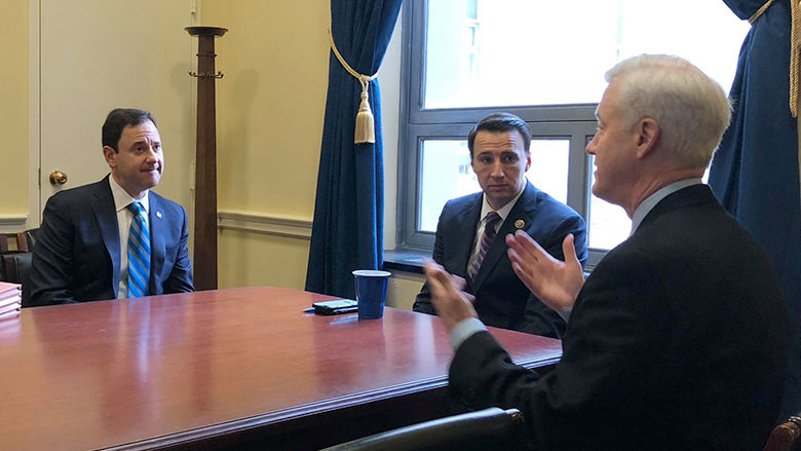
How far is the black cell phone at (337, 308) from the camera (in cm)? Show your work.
Opposite edges: (311, 309), (358, 304)
Real span across the view: about 12.5 cm
Span in pixels = sqrt((358 - 311)^2 + (309 - 304)^2) = 47 px
Focal length: about 810 px
Distance from the camera = focal length * real span / span in pixels = 810 * 12.5 / 47 = 215.4 cm
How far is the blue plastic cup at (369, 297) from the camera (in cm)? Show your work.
Opposite edges: (371, 270), (371, 319)
Real span across the view: about 12.9 cm
Span in pixels = 319 - 270 = 49 px
Distance from the camera = focal length * real span / span in pixels = 810 * 12.9 / 49 = 213.2 cm
